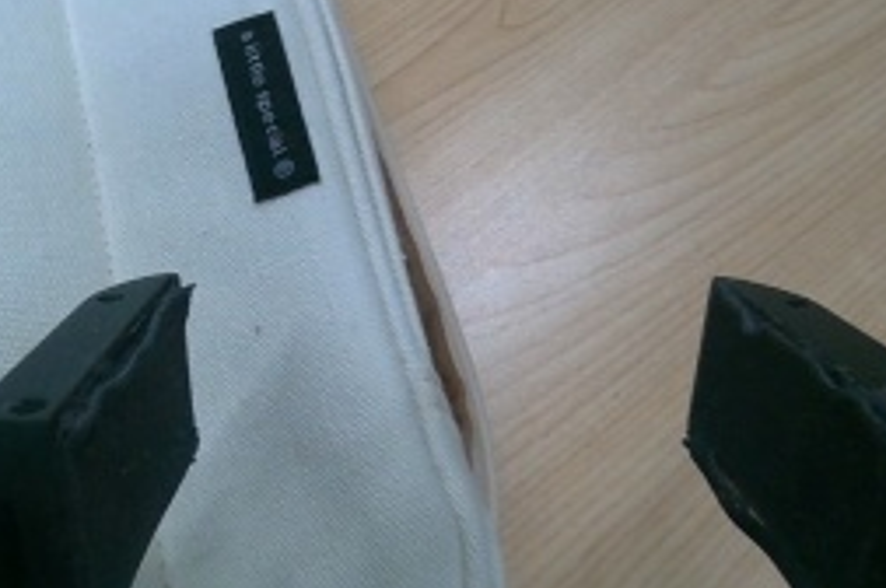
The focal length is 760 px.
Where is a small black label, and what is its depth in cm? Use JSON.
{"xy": [288, 152], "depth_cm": 18.2}
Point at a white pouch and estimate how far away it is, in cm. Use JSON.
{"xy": [43, 173], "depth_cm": 18.2}
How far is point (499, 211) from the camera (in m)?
0.189
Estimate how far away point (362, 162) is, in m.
0.180
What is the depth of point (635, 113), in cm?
20.4
